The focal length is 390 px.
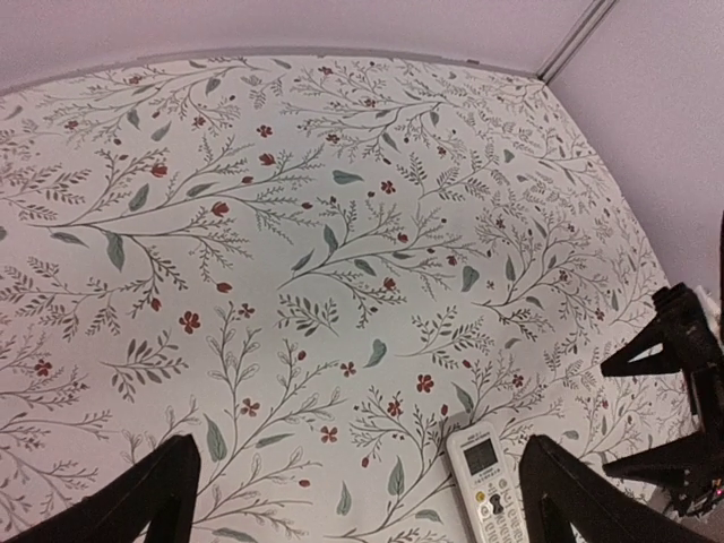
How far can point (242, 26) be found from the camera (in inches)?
16.27

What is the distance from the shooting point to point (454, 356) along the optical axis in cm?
33.5

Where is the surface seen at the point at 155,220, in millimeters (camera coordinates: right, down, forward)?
(-175, -39, 299)

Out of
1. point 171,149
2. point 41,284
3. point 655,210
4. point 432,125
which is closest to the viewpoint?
point 41,284

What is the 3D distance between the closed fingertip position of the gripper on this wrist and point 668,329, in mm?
188

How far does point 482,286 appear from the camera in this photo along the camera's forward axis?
379 millimetres

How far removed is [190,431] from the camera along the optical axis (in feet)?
0.79

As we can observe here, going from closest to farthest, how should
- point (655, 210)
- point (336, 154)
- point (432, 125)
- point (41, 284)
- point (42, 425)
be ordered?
point (42, 425)
point (41, 284)
point (336, 154)
point (432, 125)
point (655, 210)

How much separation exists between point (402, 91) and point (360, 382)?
1.258 ft

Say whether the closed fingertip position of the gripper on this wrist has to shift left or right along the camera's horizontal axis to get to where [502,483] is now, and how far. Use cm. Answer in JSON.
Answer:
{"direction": "right", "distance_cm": 11.9}

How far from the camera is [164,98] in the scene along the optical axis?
35.8 centimetres

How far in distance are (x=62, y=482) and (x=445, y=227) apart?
1.361ft

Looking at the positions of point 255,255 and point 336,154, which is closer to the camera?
point 255,255

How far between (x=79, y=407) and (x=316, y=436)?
7.09 inches

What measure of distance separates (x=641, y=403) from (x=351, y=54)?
620mm

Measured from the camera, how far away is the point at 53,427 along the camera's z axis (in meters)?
0.20

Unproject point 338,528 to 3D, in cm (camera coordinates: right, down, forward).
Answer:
(-1.5, 19.5, 24.1)

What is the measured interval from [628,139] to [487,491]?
691mm

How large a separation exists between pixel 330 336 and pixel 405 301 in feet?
0.26

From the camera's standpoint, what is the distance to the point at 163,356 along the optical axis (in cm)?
25.7

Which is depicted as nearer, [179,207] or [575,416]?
[179,207]

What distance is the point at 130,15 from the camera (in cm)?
32.7

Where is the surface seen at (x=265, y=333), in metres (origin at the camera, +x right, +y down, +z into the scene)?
(-0.073, 0.052, 0.291)

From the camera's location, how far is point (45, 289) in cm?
24.1

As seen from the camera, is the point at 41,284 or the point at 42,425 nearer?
the point at 42,425

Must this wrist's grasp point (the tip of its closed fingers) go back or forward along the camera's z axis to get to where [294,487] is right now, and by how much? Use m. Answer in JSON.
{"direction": "forward", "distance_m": 0.154}

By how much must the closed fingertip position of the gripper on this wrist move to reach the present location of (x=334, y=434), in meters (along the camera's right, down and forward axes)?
(-0.019, 0.075, 0.181)
